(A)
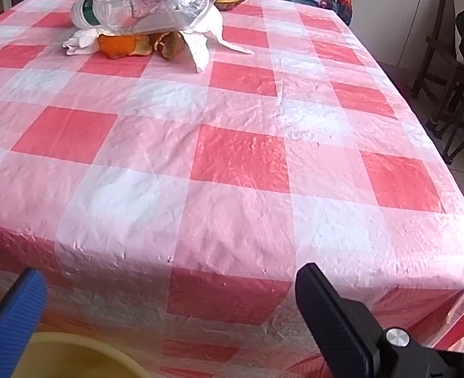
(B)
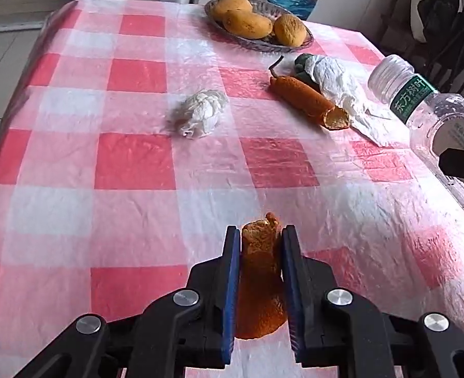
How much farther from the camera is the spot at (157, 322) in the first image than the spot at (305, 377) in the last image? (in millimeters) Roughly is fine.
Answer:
43 mm
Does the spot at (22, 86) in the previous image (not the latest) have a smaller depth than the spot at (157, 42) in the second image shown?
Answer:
Yes
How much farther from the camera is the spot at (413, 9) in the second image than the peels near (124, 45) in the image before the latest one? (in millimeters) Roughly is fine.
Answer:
802 mm
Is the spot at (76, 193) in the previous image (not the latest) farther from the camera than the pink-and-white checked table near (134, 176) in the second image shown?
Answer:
No
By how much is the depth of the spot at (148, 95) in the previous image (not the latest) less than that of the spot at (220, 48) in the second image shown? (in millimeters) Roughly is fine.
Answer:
109 mm
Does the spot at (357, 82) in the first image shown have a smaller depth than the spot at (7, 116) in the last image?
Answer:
No
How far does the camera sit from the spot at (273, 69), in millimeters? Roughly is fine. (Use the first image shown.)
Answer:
297 mm
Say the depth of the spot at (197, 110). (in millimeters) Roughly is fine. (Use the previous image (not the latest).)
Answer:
230 mm
